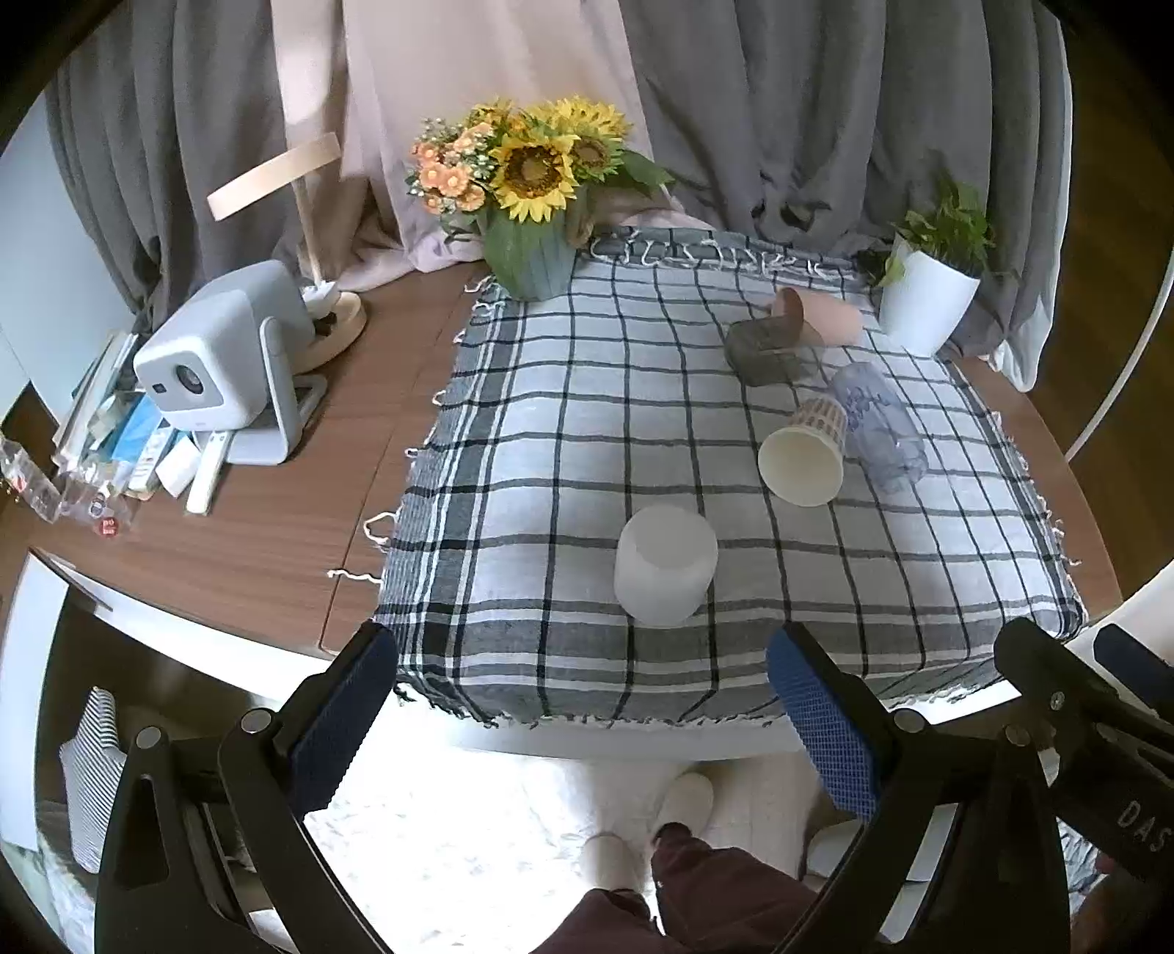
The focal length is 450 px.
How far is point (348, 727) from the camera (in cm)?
7.6
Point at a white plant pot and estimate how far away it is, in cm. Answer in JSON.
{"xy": [923, 306], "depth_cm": 43.7}
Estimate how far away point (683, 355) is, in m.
0.48
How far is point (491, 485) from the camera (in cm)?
37.5
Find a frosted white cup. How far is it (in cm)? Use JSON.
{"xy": [666, 555], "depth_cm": 26.4}
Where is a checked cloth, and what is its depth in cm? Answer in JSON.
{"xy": [601, 402], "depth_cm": 43.0}
